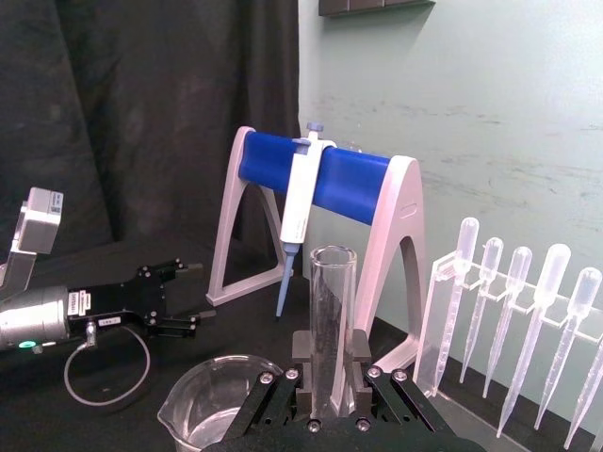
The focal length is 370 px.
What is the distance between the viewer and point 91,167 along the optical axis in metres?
0.707

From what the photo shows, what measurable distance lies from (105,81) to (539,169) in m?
0.785

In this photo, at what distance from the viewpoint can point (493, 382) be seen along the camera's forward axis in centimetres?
45.2

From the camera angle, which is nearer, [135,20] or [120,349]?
[120,349]

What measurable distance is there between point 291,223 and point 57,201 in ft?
0.746

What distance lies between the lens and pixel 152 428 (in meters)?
0.389

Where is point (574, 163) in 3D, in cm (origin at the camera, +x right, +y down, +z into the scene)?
(42.7, -9.9, 57.5)

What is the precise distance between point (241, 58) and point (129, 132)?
29.8cm

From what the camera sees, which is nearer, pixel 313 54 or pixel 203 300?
pixel 203 300

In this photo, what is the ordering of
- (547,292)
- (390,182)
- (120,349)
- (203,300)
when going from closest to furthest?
(547,292), (390,182), (120,349), (203,300)

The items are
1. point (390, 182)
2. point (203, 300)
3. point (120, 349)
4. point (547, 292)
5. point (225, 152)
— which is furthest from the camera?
point (225, 152)

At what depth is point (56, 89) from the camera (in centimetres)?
62.6

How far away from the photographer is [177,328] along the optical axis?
1.331 feet

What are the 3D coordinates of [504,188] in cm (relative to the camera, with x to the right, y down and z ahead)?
(36.4, -6.8, 65.9)

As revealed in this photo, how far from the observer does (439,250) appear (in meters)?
0.793

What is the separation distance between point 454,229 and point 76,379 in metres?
0.684

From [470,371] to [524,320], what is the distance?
0.321 m

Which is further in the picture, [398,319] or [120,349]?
[398,319]

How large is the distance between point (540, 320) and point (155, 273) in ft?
1.301

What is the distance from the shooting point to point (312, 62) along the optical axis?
0.888 m

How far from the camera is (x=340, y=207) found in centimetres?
40.8

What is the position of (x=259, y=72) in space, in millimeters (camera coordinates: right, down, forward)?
(-97, -357, 858)

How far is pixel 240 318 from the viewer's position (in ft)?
1.863
